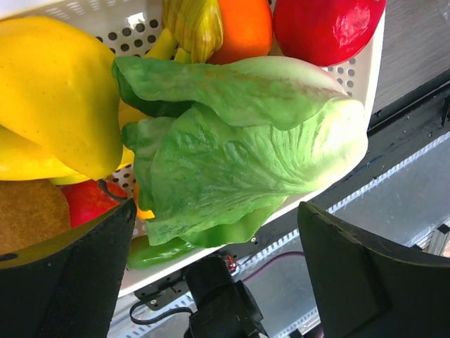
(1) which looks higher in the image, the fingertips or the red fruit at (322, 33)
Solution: the red fruit at (322, 33)
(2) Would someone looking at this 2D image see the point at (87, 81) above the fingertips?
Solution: yes
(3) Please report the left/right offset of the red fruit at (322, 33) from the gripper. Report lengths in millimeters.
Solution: right by 68
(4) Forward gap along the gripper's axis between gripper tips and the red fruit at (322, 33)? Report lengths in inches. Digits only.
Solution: 4.1
